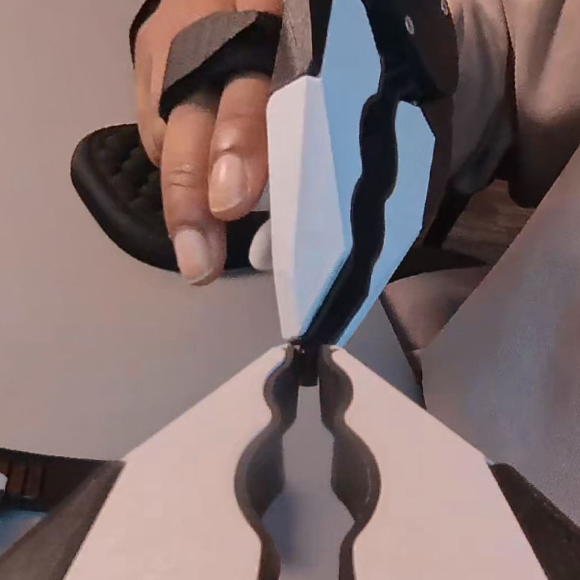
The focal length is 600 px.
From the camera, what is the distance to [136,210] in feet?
1.149

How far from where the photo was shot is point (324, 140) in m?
0.159

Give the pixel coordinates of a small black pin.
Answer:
[304,367]

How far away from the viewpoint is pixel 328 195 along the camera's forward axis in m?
0.156

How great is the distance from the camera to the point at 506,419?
10.38 inches

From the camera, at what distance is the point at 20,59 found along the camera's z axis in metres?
0.474
